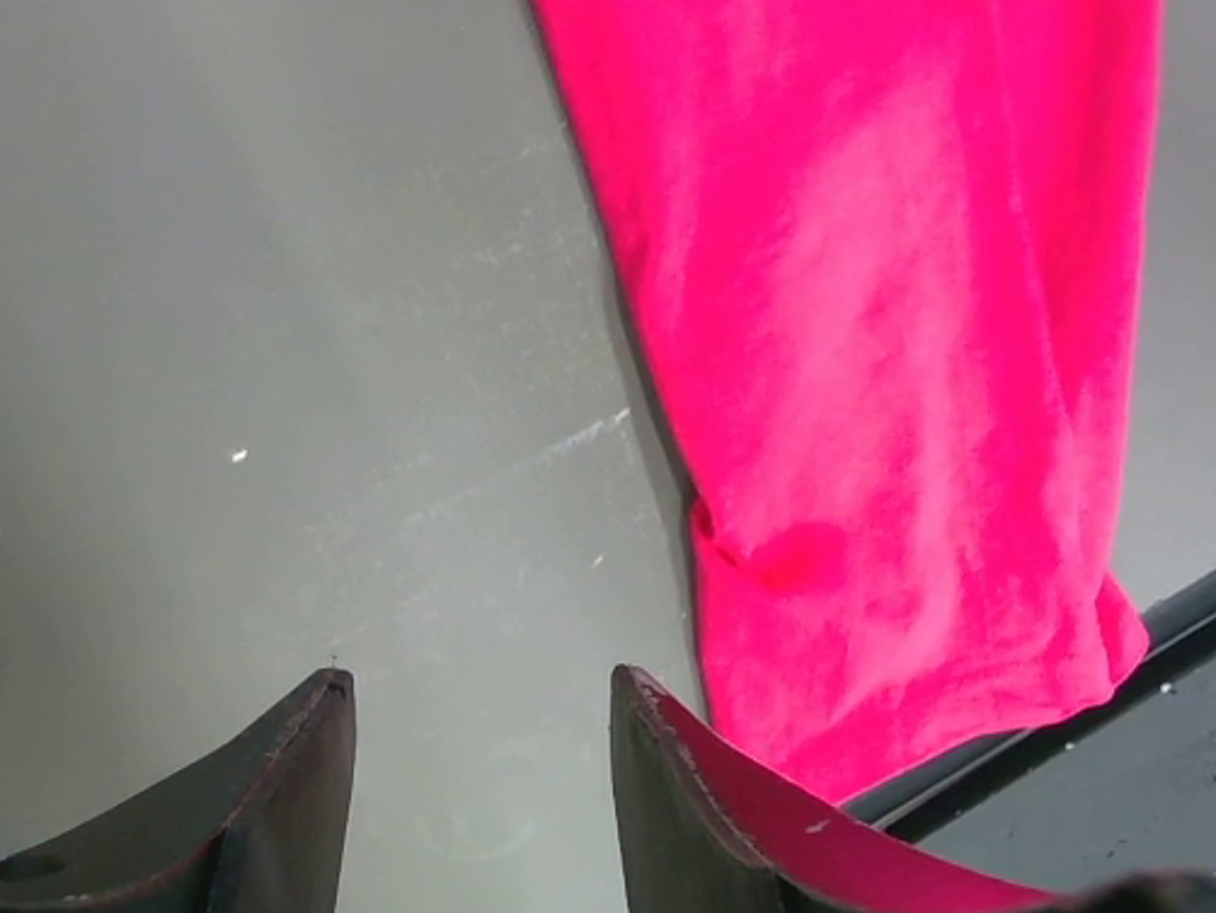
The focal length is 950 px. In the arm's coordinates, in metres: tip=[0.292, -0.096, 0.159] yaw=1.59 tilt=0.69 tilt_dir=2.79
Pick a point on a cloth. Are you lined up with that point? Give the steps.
Cloth: pixel (873, 194)
Going straight down, the gripper lands at: (347, 525)
Gap right in the picture ≈ 0.164 m
Gap up in the picture ≈ 0.097 m
Picture right, in the arm's axes = (cos(yaw), sin(yaw)) = (cos(1.59), sin(1.59)) = (-0.019, 1.000)
Picture up, in the arm's axes = (-sin(yaw), cos(yaw)) = (-1.000, -0.019)
Move = gap right * picture right + gap up * picture up = 0.164 * (-0.019, 1.000) + 0.097 * (-1.000, -0.019) = (-0.100, 0.162) m
Target = tip + move = (0.292, -0.096) + (-0.100, 0.162) = (0.192, 0.066) m
Length of the move = sqrt((-0.100)^2 + 0.162^2) = 0.190 m
Lined up (within 0.02 m)? 0.190 >= 0.02, so no
